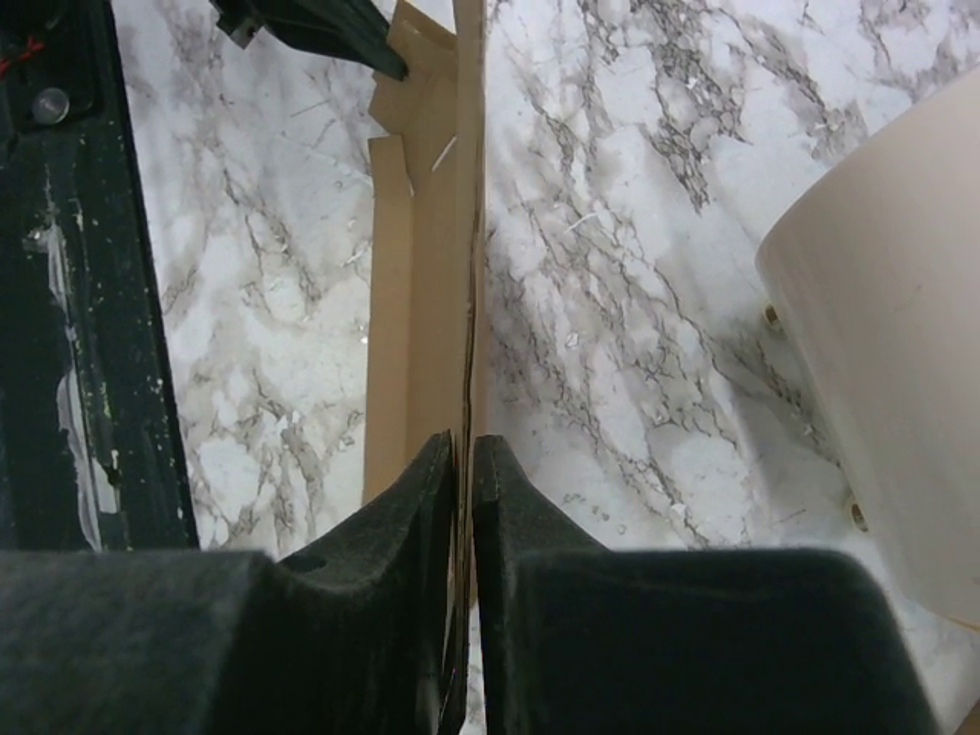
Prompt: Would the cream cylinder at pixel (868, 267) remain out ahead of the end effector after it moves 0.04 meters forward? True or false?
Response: True.

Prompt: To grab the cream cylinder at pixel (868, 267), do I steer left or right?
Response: Right.

